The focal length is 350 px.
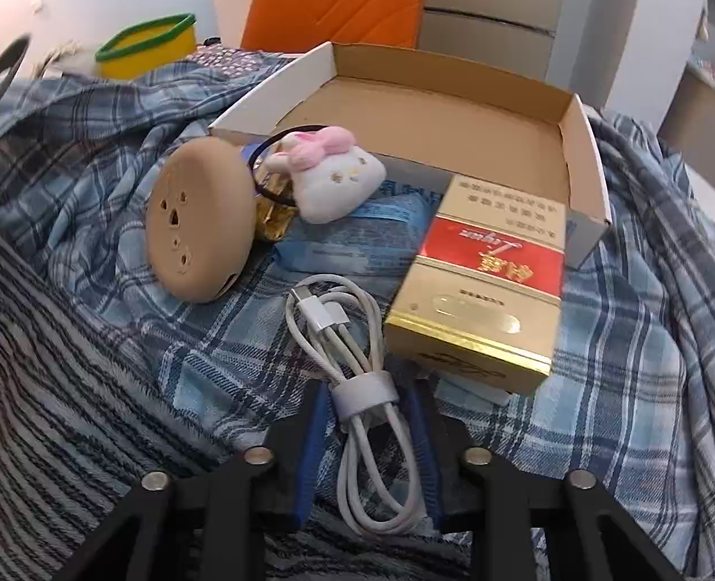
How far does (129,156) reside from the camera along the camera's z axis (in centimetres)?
23.5

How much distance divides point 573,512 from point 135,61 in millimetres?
518

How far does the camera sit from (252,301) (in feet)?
0.54

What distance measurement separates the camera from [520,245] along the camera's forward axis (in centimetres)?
12.4

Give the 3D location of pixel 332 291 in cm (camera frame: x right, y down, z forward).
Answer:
(-1.1, 0.1, 15.0)

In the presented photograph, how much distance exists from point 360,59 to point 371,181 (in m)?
0.23

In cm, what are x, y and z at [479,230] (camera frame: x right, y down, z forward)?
(4.8, -2.4, 13.1)

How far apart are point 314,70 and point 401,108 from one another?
0.09 meters

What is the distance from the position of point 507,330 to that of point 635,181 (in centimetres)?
20.5

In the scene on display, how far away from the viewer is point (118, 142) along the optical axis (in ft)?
0.76

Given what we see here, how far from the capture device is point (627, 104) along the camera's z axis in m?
0.77

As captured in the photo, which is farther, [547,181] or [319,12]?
[319,12]

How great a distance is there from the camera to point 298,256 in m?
0.17

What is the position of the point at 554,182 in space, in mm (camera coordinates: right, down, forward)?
(142, -79, 216)

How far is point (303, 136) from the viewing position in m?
0.15

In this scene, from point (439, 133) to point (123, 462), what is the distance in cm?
27.8

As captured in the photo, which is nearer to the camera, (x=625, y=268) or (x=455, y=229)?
(x=455, y=229)

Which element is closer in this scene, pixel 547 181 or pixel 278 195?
pixel 278 195

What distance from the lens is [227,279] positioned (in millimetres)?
144

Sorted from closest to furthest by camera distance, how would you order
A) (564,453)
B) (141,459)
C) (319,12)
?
(141,459), (564,453), (319,12)

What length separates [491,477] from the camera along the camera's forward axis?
0.215ft

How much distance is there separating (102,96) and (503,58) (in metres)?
0.99

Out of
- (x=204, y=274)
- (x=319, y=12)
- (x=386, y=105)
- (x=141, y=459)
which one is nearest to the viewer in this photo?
(x=141, y=459)
